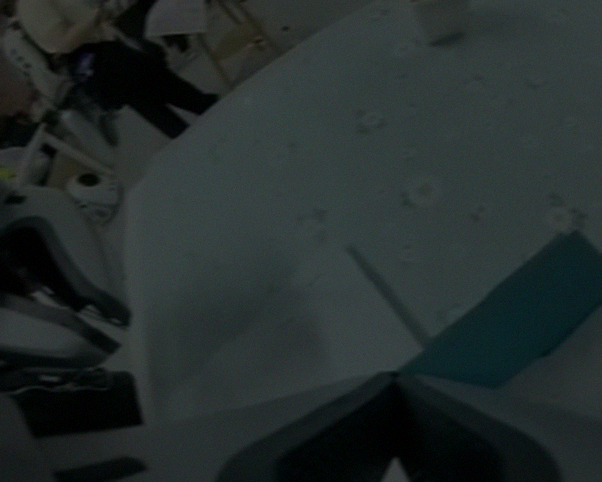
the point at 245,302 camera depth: 8.4 inches
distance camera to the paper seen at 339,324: 6.6 inches
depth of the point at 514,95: 5.7 inches
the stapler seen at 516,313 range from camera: 3.3 inches
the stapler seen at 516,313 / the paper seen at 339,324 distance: 4.1 inches
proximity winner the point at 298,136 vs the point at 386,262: the point at 386,262
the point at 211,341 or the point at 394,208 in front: the point at 394,208
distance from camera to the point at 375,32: 9.3 inches
